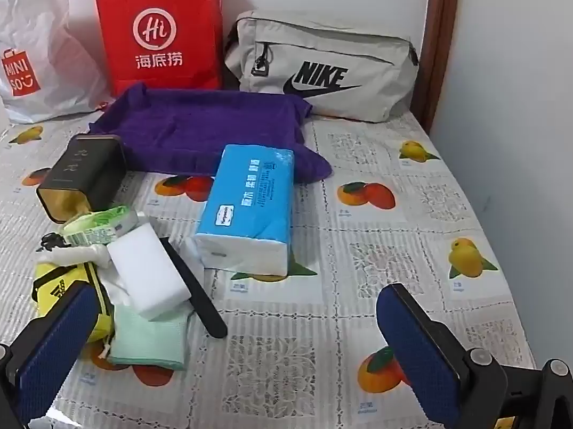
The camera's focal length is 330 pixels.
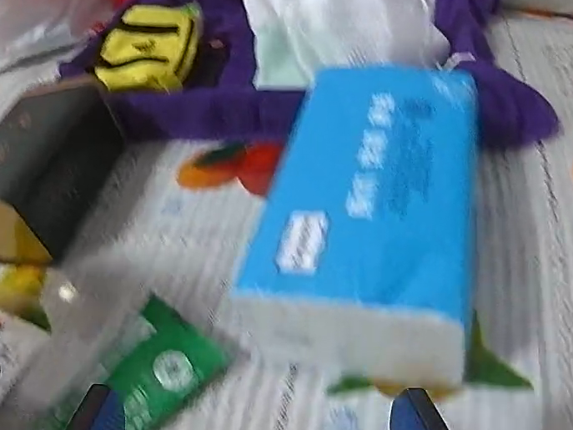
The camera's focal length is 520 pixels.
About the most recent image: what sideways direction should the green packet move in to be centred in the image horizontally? right
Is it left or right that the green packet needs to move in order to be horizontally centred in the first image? right
